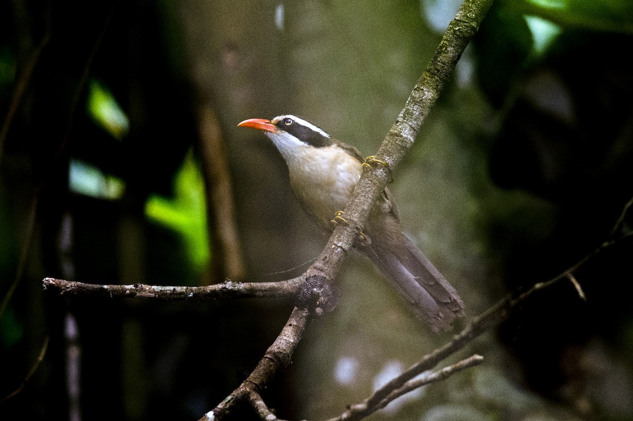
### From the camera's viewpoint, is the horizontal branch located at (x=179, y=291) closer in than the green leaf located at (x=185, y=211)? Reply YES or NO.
YES

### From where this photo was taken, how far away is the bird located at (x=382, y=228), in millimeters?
514 millimeters

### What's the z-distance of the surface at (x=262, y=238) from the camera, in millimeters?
571 millimeters

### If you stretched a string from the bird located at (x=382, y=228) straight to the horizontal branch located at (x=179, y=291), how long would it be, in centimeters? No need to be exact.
15 centimeters

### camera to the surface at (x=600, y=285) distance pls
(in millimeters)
572 millimeters

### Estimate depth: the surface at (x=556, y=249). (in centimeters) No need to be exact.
59 centimeters

